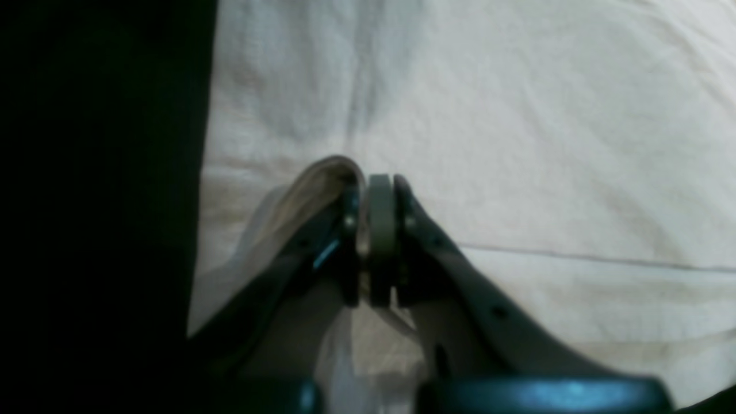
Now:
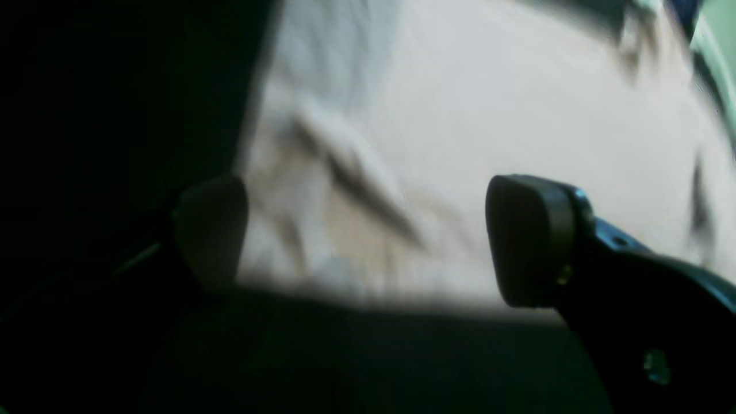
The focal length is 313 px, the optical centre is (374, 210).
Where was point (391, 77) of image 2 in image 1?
[423, 98]
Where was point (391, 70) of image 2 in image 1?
[423, 86]
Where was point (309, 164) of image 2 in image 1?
hidden
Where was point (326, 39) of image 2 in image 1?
[320, 48]
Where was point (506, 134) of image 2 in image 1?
[594, 166]
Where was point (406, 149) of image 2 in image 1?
[443, 218]
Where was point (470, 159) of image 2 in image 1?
[539, 218]
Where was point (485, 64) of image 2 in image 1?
[568, 51]
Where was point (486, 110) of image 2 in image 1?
[567, 130]
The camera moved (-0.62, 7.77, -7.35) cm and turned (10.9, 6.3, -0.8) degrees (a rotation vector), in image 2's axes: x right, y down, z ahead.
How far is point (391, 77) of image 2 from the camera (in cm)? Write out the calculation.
Same point in image 1: (423, 98)
Lens distortion: small
Without the rotation = (423, 98) rotated by (-10.9, -6.3, 0.8) degrees = (388, 163)
Shift in y = 163 - 77 = 86 px
Pixels from centre = 163 - 210 = -47 px
Depth = (focal length · move down - pixels from centre · move ahead) / shift = (313 · 7.77 - (-47) · (-7.35)) / 86 = (2432.01 - 345.45) / 86 = 2086.56 / 86 = 24.3 cm
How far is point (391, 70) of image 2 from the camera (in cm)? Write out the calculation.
Same point in image 1: (423, 86)
Lens distortion: small
Without the rotation = (423, 86) rotated by (-10.9, -6.3, 0.8) degrees = (388, 152)
Shift in y = 152 - 70 = 82 px
Pixels from centre = 152 - 210 = -58 px
Depth = (focal length · move down - pixels from centre · move ahead) / shift = (313 · 7.77 - (-58) · (-7.35)) / 82 = (2432.01 - 426.3) / 82 = 2005.71 / 82 = 24.5 cm
